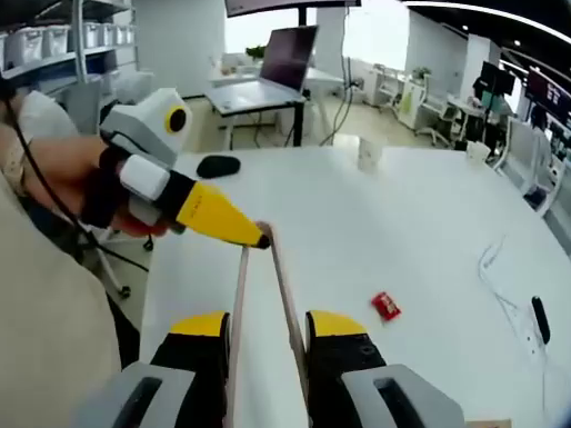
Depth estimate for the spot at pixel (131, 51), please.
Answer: around 2.120 metres
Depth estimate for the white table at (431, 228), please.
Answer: around 0.418 metres
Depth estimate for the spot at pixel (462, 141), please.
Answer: around 2.767 metres
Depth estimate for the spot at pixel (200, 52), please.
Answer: around 3.254 metres
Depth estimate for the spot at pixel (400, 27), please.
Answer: around 3.439 metres
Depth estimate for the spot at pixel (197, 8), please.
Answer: around 2.663 metres
